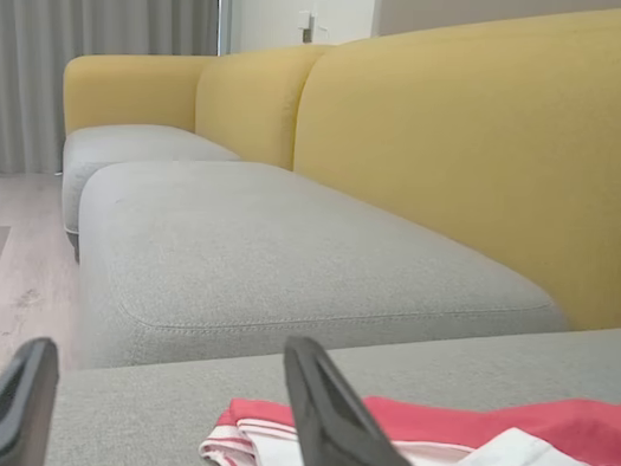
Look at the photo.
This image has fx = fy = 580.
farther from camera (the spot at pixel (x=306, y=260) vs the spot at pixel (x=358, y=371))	the spot at pixel (x=306, y=260)
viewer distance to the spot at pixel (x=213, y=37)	3.496 m
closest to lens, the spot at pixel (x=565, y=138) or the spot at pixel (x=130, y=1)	the spot at pixel (x=565, y=138)
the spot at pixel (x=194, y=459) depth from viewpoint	0.285 m
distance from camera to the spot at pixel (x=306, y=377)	0.092 m
